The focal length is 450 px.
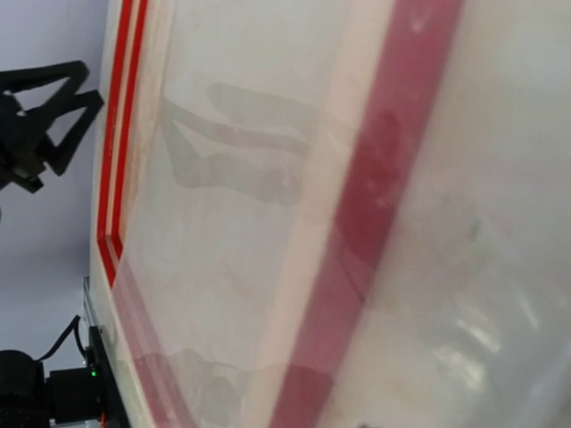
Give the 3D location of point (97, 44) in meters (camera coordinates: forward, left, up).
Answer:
(0.567, 0.247, 0.230)

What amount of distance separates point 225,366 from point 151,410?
0.15m

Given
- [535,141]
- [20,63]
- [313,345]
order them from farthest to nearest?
1. [20,63]
2. [313,345]
3. [535,141]

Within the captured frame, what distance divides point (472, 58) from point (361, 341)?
0.08 metres

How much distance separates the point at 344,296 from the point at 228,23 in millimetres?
140

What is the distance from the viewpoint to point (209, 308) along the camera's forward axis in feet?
0.73

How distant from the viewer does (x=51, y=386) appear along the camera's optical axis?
449mm

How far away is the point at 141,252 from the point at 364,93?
26.1cm

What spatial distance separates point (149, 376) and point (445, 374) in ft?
0.92

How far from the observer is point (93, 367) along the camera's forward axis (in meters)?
0.49

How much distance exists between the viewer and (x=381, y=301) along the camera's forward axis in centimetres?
11.9

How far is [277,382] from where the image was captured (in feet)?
0.55

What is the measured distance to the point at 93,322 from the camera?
595mm

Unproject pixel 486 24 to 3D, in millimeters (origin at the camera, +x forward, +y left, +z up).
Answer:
(88, -44, 41)

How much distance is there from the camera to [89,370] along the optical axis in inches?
18.97

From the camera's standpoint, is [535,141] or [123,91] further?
[123,91]

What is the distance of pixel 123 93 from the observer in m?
0.38

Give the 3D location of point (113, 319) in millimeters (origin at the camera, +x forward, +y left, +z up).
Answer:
(455, 175, -111)

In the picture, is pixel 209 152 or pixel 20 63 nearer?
pixel 209 152

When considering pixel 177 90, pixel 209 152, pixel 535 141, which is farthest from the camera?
pixel 177 90

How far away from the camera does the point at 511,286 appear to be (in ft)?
0.28

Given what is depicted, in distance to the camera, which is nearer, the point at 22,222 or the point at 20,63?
the point at 20,63
